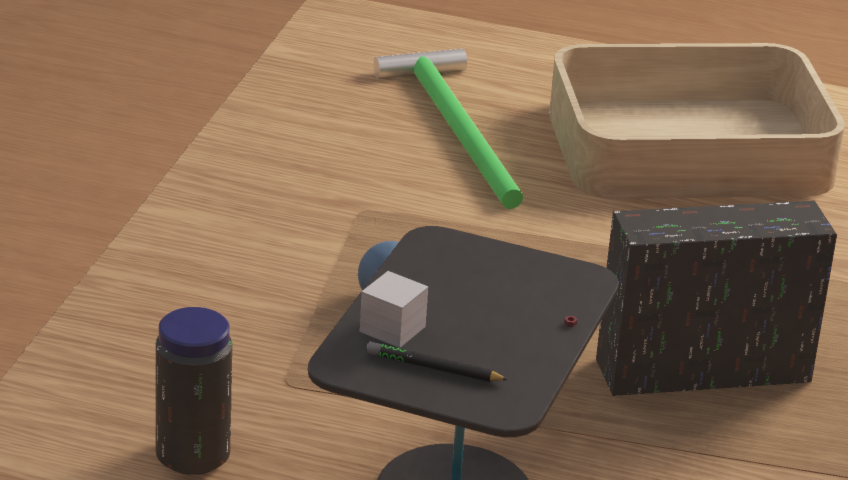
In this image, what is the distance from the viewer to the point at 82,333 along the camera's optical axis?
7.650 ft

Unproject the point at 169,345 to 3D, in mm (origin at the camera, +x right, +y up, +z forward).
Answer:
(-224, -93, 2078)

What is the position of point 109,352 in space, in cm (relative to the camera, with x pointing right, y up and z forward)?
(-30.7, -11.0, 230.6)

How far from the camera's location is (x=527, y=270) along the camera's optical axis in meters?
2.120

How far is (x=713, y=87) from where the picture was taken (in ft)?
9.244

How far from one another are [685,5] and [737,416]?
99.01 inches

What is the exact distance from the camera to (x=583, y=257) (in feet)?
8.223

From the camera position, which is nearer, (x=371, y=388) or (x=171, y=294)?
(x=371, y=388)

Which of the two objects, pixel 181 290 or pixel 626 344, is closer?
pixel 626 344

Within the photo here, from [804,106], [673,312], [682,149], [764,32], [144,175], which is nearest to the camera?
[673,312]

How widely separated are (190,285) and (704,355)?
53.1 cm

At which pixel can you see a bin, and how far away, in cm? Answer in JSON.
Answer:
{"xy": [694, 106], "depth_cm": 281.1}

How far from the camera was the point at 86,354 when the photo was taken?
7.550 ft

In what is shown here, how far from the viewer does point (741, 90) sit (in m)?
2.825

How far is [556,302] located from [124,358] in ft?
1.534

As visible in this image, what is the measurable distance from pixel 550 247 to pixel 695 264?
12.50 inches

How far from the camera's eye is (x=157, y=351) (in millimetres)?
2095

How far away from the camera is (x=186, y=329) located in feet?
6.855

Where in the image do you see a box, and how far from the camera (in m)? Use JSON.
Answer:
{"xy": [715, 297], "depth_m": 2.252}
